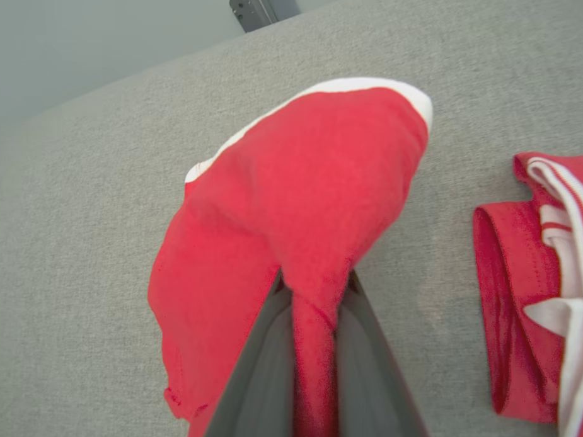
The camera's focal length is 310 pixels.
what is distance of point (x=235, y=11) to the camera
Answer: The camera is 21.4 in from point (x=235, y=11).
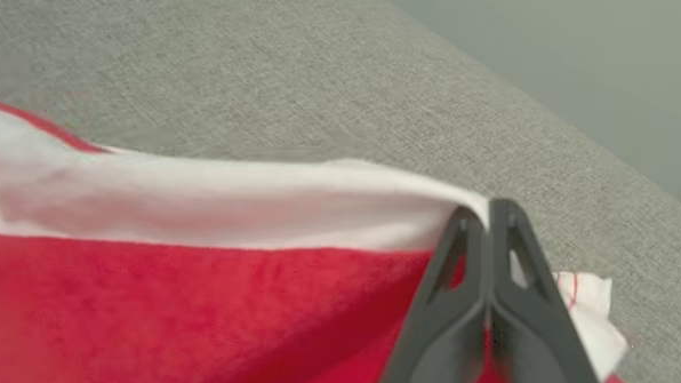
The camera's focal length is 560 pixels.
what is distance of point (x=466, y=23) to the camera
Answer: The camera is 23.6 in from point (x=466, y=23).
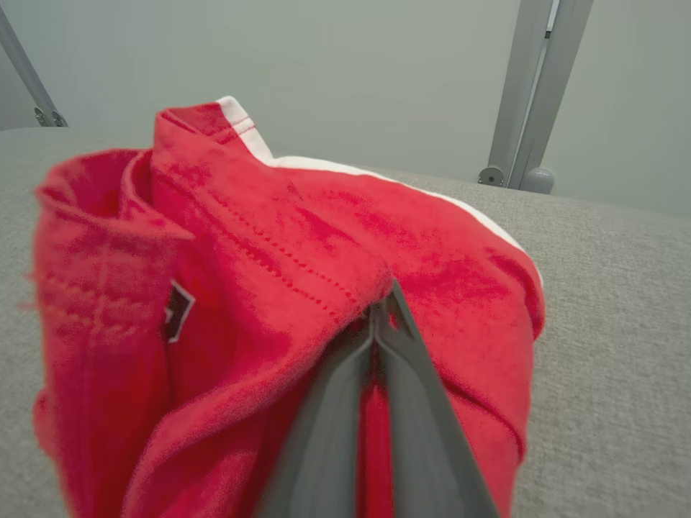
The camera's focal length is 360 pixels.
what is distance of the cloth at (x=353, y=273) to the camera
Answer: The camera is 3.4 in from the cloth at (x=353, y=273).
